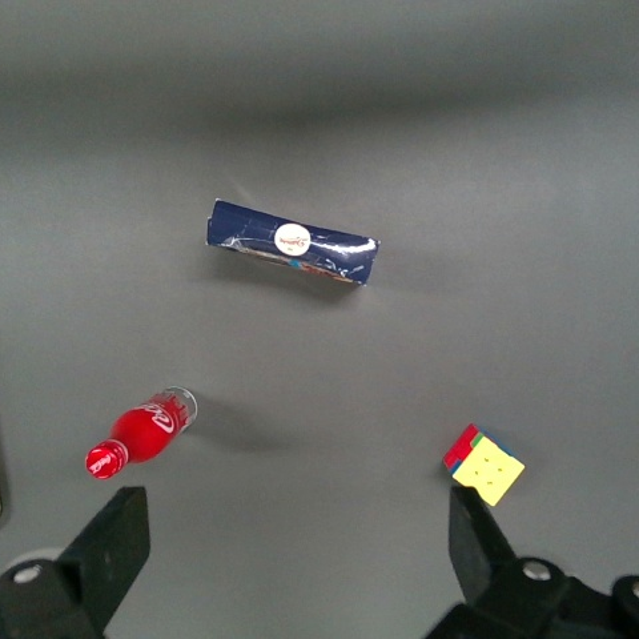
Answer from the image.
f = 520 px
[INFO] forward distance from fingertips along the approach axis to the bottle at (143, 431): 31.2 centimetres.
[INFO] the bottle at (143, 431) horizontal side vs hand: Left.
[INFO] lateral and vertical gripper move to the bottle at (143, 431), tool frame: Left: 16.3 centimetres, down: 9.2 centimetres.
